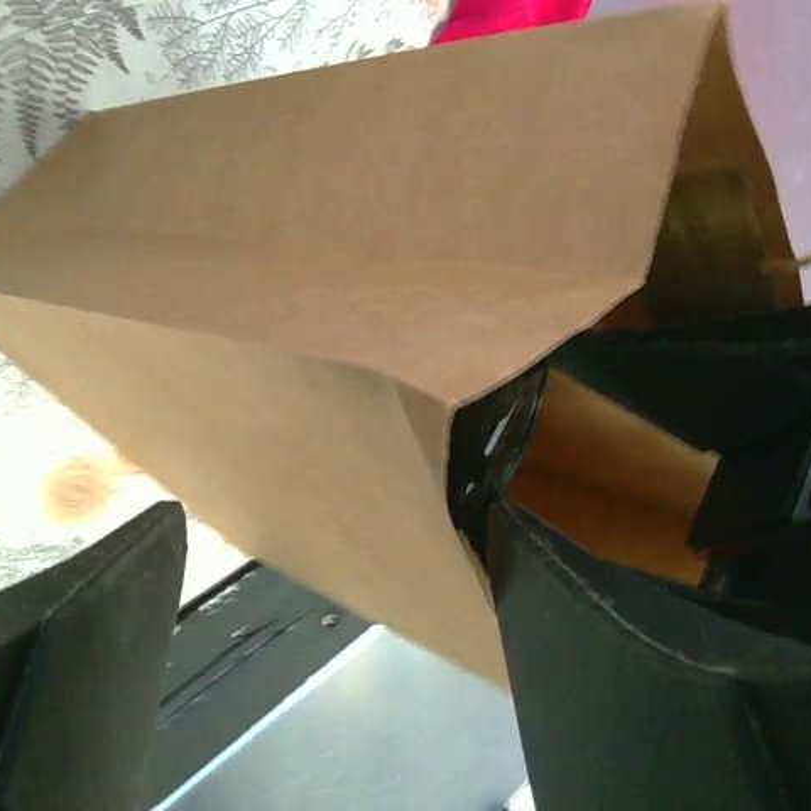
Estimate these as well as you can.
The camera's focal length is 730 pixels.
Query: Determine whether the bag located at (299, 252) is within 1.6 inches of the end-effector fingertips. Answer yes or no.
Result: No.
